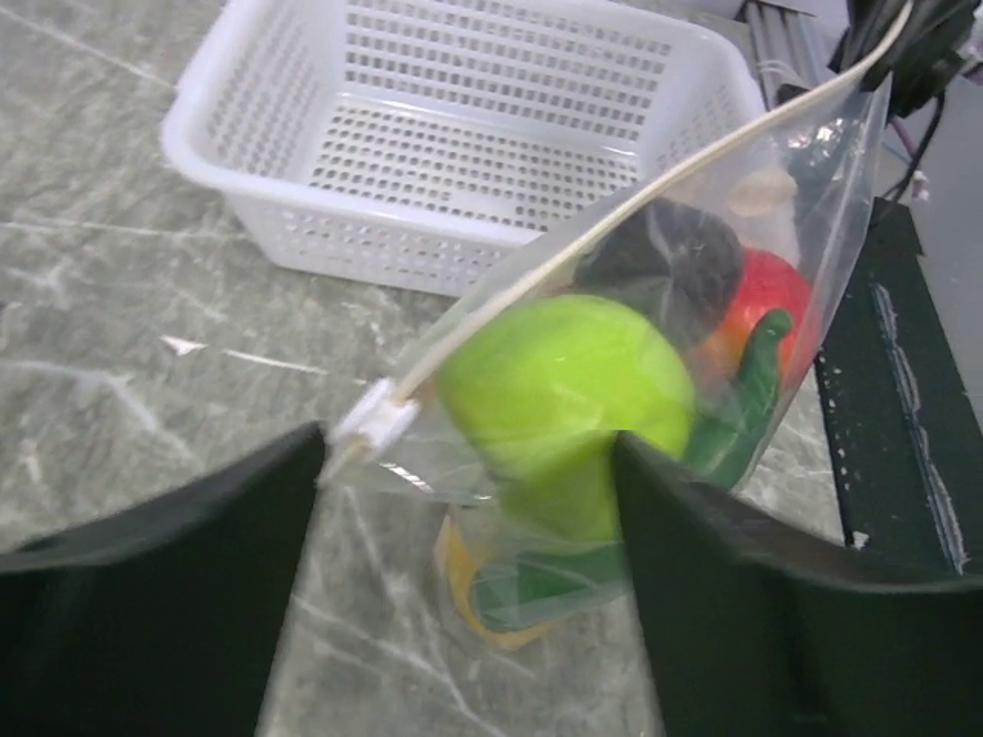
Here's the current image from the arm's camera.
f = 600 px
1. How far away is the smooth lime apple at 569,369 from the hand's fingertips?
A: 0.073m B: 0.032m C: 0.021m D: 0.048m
B
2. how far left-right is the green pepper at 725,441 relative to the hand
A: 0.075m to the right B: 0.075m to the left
A
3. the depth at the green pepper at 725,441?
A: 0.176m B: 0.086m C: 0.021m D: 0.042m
A
